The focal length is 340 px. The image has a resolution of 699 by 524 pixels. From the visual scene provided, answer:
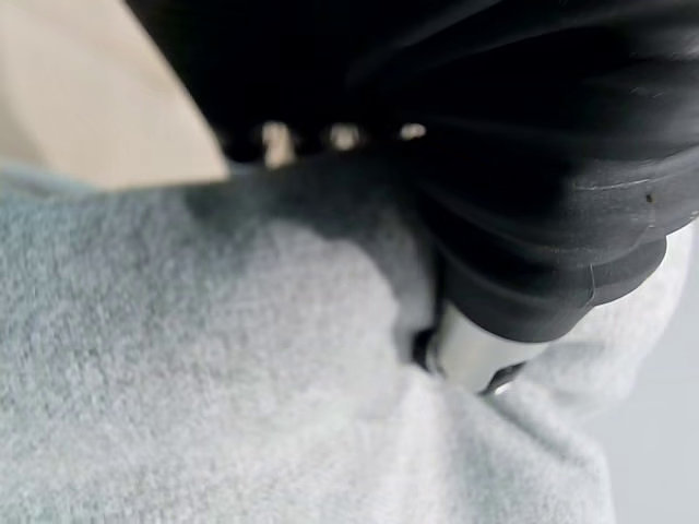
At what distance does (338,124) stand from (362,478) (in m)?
0.090

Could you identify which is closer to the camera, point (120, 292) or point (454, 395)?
point (120, 292)

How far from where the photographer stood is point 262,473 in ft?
0.246

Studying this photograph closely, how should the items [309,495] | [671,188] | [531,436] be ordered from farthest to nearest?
[531,436]
[309,495]
[671,188]

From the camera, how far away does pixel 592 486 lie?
0.105 m

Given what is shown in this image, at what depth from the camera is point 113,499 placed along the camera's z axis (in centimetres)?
6.6

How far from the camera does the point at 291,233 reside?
0.069 metres

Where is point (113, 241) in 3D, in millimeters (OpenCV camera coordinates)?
(-43, -7, 61)

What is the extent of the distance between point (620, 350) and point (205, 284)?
0.366 feet

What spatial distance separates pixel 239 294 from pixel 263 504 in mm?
48

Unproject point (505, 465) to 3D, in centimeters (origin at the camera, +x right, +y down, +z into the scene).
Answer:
(4.5, 5.7, 10.5)

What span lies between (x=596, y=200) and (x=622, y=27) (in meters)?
0.022

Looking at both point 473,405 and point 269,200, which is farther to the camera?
point 473,405

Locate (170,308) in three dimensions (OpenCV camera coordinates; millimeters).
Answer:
(-34, 5, 63)

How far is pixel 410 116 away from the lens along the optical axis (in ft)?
0.206

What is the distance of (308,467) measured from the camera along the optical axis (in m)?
0.081

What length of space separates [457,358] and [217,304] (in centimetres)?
5.4

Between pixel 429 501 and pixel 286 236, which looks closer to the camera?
pixel 286 236

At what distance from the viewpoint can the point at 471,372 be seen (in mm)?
83

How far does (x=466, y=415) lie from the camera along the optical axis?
4.25 inches

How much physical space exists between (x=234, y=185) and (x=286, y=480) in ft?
0.217

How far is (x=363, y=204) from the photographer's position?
0.070m

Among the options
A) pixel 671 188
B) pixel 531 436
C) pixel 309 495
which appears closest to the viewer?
pixel 671 188
